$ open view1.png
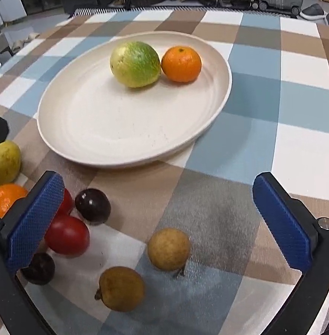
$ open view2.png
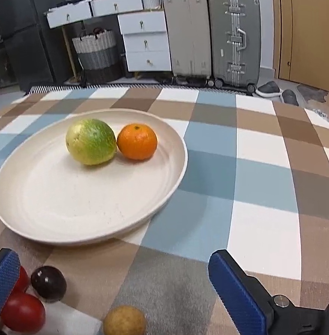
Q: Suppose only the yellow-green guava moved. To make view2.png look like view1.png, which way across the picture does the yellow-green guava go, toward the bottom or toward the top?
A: toward the top
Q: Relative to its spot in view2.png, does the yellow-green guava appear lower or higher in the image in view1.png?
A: higher
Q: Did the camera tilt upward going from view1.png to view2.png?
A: yes
